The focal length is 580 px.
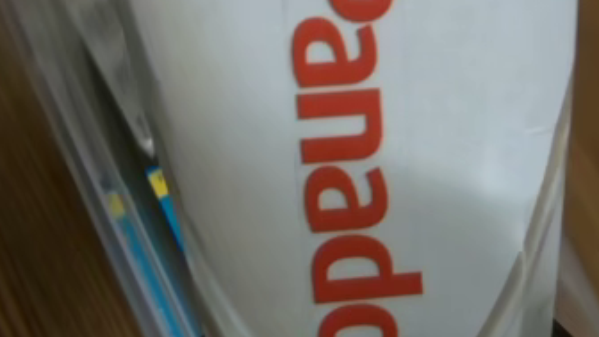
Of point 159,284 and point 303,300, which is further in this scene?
point 159,284

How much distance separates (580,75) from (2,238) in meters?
0.307

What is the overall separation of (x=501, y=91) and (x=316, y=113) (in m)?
0.020

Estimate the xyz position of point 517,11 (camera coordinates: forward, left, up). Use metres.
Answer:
(0.058, -0.023, 0.017)

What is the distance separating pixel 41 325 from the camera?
0.274 metres

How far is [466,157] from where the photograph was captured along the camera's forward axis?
0.202ft

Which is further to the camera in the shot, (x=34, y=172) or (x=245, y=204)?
(x=34, y=172)

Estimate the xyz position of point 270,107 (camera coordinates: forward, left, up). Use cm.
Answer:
(6.2, 0.3, 0.6)

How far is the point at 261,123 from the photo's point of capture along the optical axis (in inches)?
2.45

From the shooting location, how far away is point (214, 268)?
68 mm

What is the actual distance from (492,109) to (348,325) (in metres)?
0.029

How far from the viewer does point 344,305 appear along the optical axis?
0.066m

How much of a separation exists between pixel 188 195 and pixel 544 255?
0.134 ft

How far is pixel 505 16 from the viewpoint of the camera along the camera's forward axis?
0.058 m

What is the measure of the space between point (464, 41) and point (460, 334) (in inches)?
1.30

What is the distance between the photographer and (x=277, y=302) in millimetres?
67

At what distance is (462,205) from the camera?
0.206 feet

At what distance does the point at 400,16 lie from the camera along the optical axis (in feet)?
0.192

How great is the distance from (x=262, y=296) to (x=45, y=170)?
0.243 m

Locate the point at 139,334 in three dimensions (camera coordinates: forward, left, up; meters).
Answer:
(0.277, 0.068, -0.072)

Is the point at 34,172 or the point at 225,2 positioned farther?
the point at 34,172
